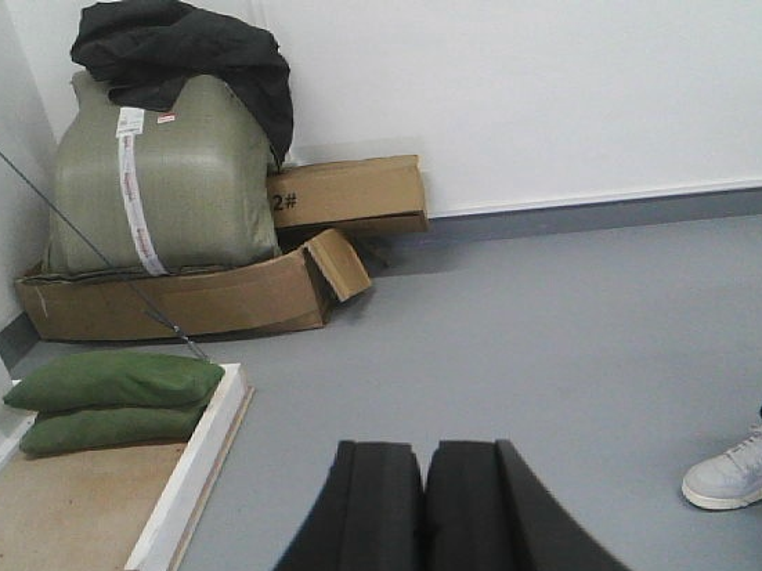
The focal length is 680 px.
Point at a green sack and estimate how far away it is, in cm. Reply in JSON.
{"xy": [100, 379], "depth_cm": 157.4}
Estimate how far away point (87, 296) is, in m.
1.99
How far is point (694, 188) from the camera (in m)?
2.38
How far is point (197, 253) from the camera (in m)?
1.88
